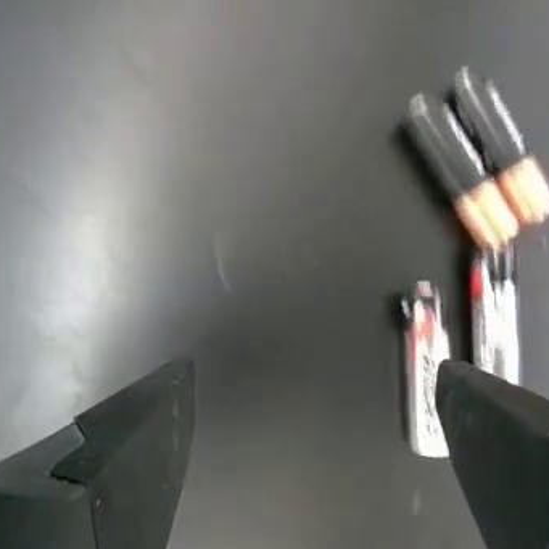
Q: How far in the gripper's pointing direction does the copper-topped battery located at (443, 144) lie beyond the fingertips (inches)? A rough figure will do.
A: Approximately 3 inches.
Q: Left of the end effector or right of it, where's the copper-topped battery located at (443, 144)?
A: Right!
